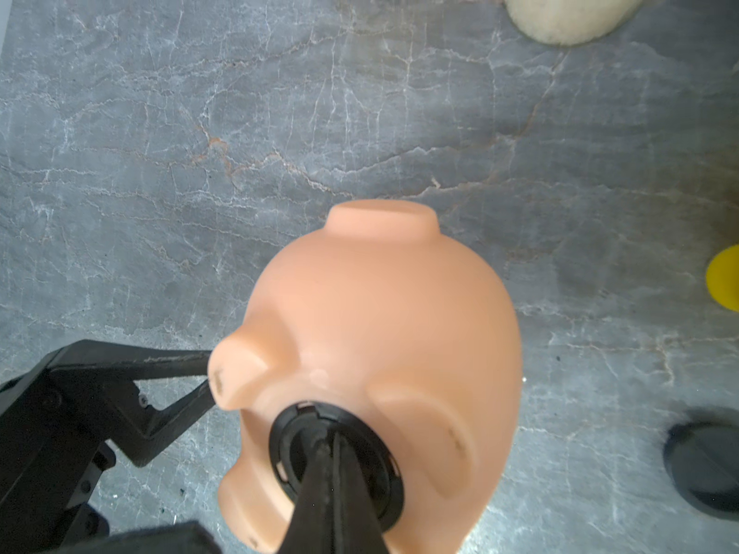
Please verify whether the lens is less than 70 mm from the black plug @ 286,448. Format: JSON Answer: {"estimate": false}
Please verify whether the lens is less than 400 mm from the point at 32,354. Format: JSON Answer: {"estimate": true}
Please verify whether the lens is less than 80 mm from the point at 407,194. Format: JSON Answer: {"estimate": false}
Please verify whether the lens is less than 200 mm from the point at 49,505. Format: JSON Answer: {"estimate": true}
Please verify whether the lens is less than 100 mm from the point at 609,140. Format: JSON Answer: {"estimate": false}
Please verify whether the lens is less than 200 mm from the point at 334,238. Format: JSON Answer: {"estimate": true}
